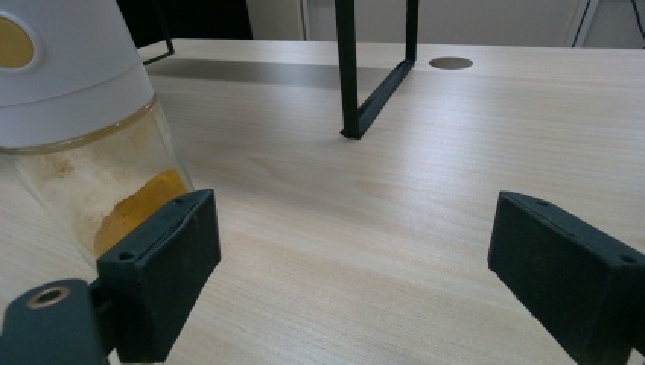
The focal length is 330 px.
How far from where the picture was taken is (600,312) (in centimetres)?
6.7

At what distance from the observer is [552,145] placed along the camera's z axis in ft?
1.074

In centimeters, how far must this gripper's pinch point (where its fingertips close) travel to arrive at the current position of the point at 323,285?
11.5

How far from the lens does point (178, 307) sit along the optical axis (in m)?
0.075

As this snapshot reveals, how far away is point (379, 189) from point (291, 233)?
8.8 cm

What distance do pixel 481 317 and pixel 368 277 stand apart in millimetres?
68

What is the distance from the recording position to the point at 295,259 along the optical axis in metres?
0.231

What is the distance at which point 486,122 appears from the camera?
0.375 m

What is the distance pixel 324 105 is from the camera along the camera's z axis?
45.0 centimetres

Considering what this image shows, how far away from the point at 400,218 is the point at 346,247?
5.2cm

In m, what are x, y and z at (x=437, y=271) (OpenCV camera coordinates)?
(0.074, 0.058, 0.214)

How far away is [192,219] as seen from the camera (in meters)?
0.081

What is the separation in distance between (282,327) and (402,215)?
0.411ft

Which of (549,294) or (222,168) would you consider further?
(222,168)

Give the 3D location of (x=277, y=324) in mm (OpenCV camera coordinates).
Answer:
(-26, 83, 191)

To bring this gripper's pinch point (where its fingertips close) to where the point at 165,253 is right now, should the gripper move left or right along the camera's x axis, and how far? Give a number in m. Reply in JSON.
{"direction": "left", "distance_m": 0.042}

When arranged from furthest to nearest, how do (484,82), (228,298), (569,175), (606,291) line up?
(484,82), (569,175), (228,298), (606,291)

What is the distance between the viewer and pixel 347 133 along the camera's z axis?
366 mm

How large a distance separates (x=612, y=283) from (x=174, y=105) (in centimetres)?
52.9

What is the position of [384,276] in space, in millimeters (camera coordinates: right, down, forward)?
(40, 61, 214)

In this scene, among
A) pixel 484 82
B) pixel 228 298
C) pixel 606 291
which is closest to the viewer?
pixel 606 291

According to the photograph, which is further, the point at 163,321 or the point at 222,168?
the point at 222,168

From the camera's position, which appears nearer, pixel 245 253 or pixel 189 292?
pixel 189 292

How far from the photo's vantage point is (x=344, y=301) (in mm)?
200

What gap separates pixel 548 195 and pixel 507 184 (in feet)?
0.101

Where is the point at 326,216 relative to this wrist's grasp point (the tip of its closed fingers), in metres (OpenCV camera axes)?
(-0.006, 0.021, 0.153)

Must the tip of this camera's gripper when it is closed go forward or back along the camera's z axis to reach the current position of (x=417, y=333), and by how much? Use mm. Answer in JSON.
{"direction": "forward", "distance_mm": 68}
